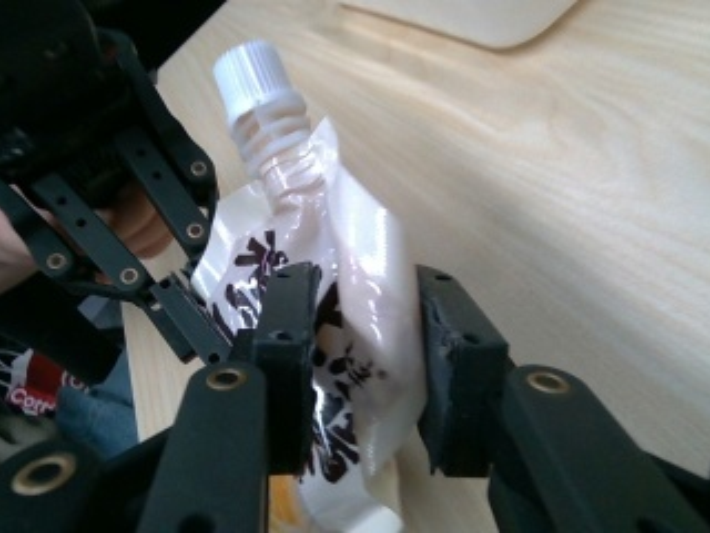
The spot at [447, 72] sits 264 millimeters from the camera.
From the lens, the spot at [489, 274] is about 187 millimeters away.
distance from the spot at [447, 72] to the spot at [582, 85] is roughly 75 millimeters
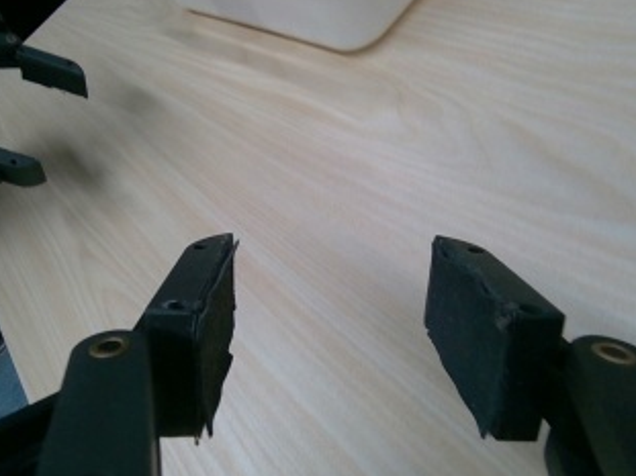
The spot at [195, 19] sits 357 millimeters from the camera.
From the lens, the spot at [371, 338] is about 180 millimeters away.
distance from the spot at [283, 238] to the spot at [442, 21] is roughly 150 millimeters
